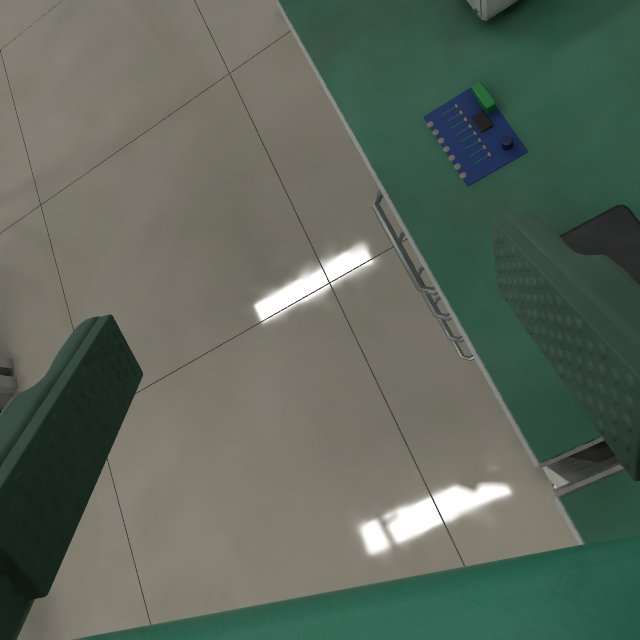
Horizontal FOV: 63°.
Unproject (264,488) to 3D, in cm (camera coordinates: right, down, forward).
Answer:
(-14.1, 42.8, 133.4)

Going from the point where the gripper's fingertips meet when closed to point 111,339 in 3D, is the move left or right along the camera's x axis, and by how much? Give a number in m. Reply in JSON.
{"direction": "left", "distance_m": 0.052}

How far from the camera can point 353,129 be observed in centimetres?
54.3

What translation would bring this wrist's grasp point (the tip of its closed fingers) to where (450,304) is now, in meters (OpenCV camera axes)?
(0.121, -0.009, 0.323)

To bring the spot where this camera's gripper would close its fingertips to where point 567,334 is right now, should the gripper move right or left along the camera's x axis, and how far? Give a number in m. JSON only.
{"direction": "right", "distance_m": 0.051}

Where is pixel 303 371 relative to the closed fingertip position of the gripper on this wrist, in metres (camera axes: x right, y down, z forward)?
(-0.039, 0.139, 1.221)

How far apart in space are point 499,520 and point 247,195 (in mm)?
1085

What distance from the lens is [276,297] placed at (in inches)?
56.80

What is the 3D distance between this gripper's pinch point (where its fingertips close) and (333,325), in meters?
1.221

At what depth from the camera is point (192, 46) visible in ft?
5.783

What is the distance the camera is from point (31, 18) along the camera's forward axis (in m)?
2.104

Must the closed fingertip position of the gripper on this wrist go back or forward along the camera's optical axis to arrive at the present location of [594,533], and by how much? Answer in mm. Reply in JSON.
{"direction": "forward", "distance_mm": 247}

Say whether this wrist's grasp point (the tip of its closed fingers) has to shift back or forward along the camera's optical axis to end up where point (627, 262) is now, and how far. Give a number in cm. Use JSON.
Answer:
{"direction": "forward", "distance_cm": 23.3}

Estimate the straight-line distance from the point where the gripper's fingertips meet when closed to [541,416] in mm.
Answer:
342

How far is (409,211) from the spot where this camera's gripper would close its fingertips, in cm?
38.0

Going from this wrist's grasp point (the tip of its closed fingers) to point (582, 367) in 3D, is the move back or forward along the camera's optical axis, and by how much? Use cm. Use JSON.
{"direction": "back", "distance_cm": 4.9}

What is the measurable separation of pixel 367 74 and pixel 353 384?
0.870 meters

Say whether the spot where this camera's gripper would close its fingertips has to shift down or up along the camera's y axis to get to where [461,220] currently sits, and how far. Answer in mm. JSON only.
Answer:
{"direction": "up", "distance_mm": 86}

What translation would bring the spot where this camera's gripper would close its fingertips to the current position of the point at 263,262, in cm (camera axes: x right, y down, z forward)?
(-15.5, -15.7, 133.6)

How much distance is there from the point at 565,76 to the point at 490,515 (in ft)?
3.083
